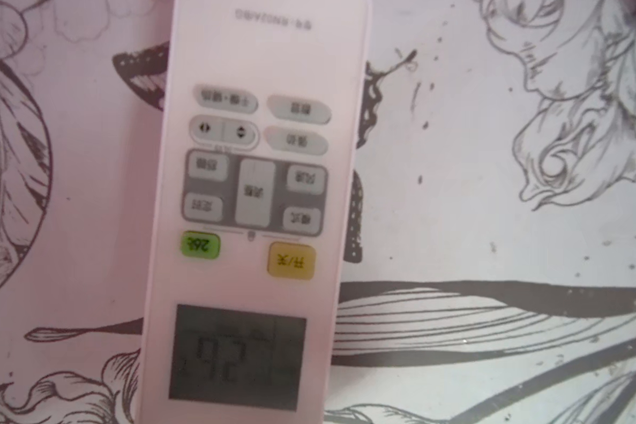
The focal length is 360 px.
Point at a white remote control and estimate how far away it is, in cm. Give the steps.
Position in the image: (269, 29)
Edges: (157, 199), (346, 220)
Span in pixels = √((346 - 157)² + (220 - 199)²) = 190 px
Physical span ≈ 5.4 cm
Depth = focal length × physical span / span in pixels = 360 × 5.4 / 190 = 10.2 cm
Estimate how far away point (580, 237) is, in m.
0.13
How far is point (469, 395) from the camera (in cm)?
12.7
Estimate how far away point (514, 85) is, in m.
0.12
